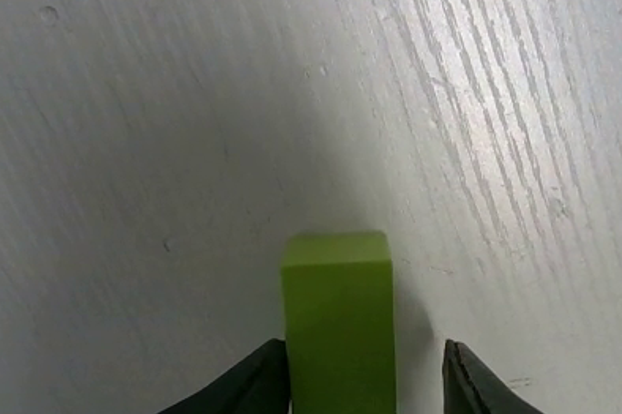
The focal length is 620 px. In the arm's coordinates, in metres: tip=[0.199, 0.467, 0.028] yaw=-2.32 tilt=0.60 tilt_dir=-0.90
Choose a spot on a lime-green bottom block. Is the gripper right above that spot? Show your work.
Lime-green bottom block: pixel (337, 275)
Where the gripper would land: (365, 358)
Gap right in the picture ≈ -0.007 m
Gap up in the picture ≈ 0.024 m
Picture right, in the arm's axes = (cos(yaw), sin(yaw)) = (cos(-2.32), sin(-2.32)) = (-0.681, -0.732)
Picture up, in the arm's axes = (-sin(yaw), cos(yaw)) = (0.732, -0.681)
Move = gap right × picture right + gap up × picture up = -0.007 × (-0.681, -0.732) + 0.024 × (0.732, -0.681) = (0.022, -0.011) m
New position = tip + move = (0.199, 0.467) + (0.022, -0.011) = (0.221, 0.456) m
Length of the move = √(0.022² + (-0.011)²) = 0.025 m
Lined up (within 0.02 m)? 0.025 ≥ 0.02, so no
